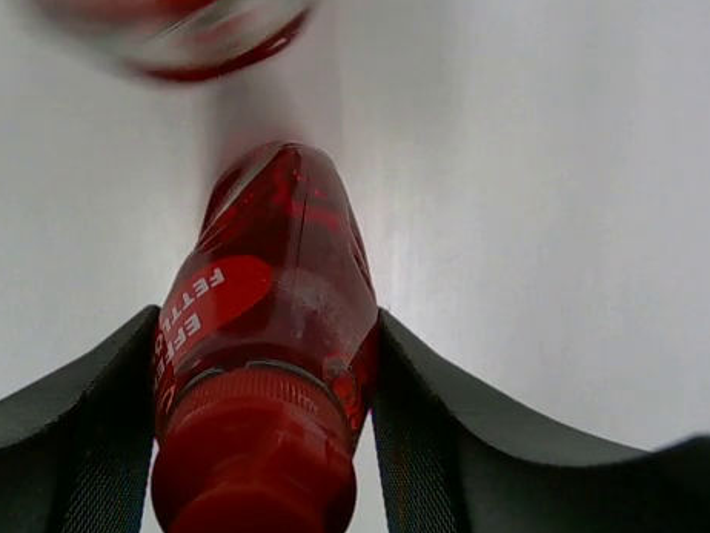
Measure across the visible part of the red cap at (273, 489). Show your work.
Real size ≈ 3.0 cm
Endpoints: (152, 489), (355, 489)
Size in the image = 355 - 152 = 203 px
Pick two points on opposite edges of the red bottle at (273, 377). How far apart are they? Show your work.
Real size ≈ 4.2 cm
Endpoints: (154, 376), (372, 378)
Size in the image = √((372 - 154)² + (378 - 376)²) = 218 px
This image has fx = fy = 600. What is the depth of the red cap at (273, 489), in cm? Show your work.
Distance = focal length × real size / size in the image = 600 × 3.0 / 203 = 8.9 cm
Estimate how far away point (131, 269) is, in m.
0.276
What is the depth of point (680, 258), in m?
0.279
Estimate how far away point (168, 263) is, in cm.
27.6
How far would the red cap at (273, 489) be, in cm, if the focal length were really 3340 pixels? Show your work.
Distance = focal length × real size / size in the image = 3340 × 3.0 / 203 = 49.4 cm
